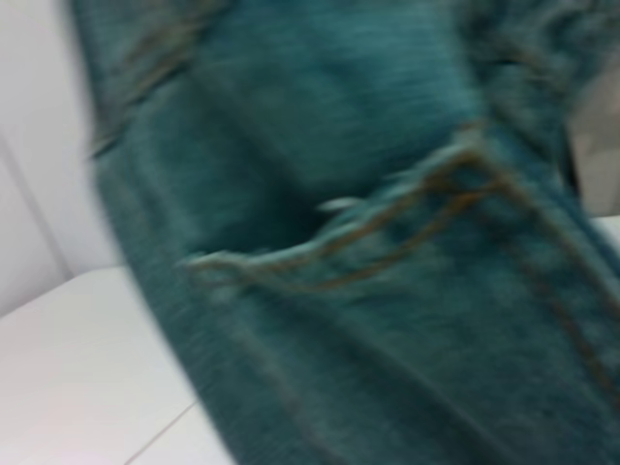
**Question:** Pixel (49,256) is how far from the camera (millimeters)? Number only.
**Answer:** 1002

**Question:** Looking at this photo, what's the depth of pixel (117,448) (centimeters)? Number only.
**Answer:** 43.5

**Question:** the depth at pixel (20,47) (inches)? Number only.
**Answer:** 33.8

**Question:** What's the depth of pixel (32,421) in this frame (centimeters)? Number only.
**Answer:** 52.6

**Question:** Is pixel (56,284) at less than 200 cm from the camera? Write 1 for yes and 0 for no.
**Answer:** 1

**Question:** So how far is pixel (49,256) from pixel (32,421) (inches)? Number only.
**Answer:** 20.8

